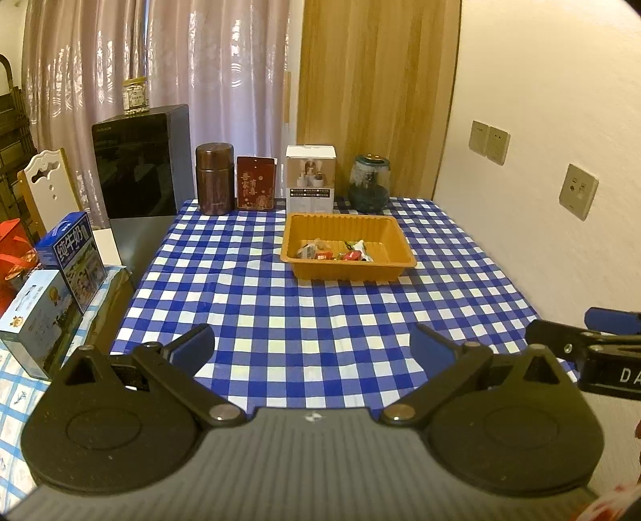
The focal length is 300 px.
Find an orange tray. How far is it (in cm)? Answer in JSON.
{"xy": [386, 243], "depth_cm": 74.4}
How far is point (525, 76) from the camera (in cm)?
49.7
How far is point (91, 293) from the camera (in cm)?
85.6
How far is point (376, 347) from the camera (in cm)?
48.0
